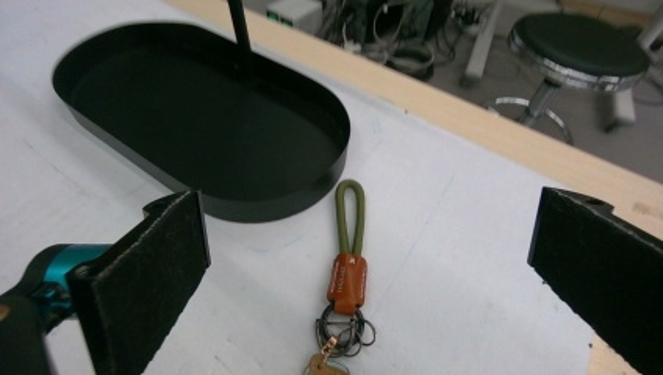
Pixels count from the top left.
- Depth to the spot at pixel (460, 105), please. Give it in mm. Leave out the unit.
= 388
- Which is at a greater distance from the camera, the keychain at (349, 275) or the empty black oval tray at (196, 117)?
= empty black oval tray
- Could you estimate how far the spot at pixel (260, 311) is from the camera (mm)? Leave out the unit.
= 216
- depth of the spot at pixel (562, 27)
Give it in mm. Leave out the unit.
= 916
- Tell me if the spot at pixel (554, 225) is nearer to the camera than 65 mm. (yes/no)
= no
